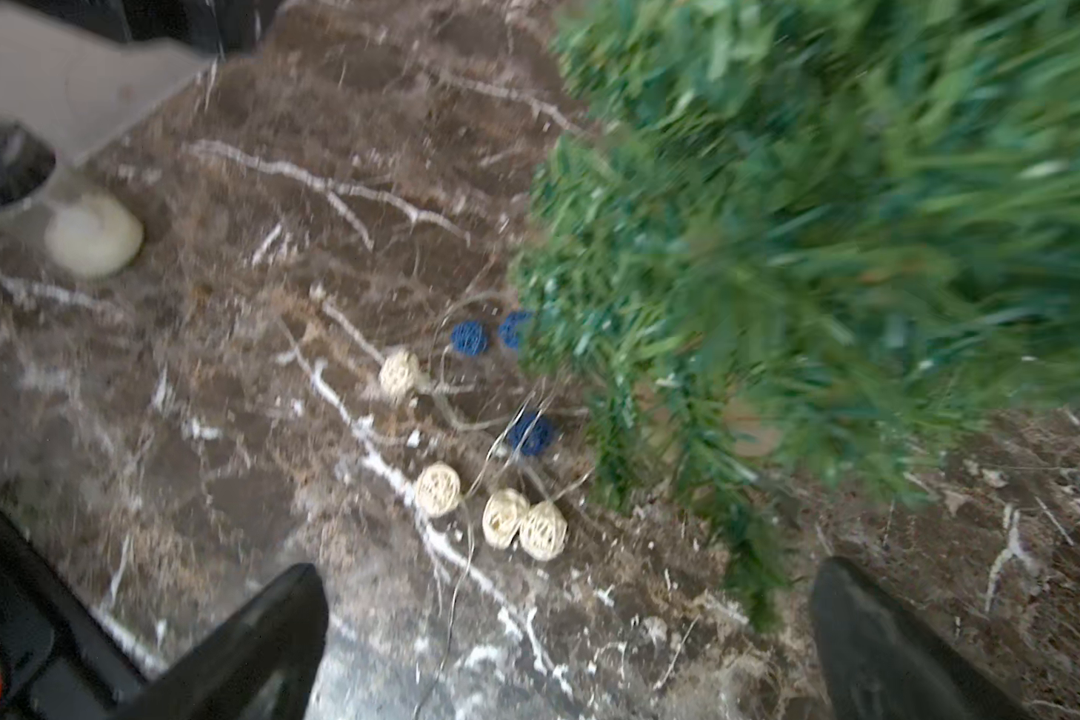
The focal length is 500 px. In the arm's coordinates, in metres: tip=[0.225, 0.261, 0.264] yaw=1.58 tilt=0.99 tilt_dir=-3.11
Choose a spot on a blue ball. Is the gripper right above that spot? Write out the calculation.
Blue ball: at (470, 336)
Spot straight below the gripper: (581, 606)
Offset right in the image ≈ -0.087 m
Offset up in the image ≈ 0.173 m
Image right, in the arm's axes = (cos(yaw), sin(yaw)) = (cos(1.58), sin(1.58)) = (-0.009, 1.000)
Image up, in the arm's axes = (-sin(yaw), cos(yaw)) = (-1.000, -0.009)
Move = offset right × image right + offset up × image up = -0.087 × (-0.009, 1.000) + 0.173 × (-1.000, -0.009) = (-0.172, -0.089) m
New position = tip + move = (0.225, 0.261) + (-0.172, -0.089) = (0.053, 0.172) m
Distance to move = √((-0.172)² + (-0.089)²) = 0.194 m
Lined up (within 0.02 m)? 0.194 ≥ 0.02, so no
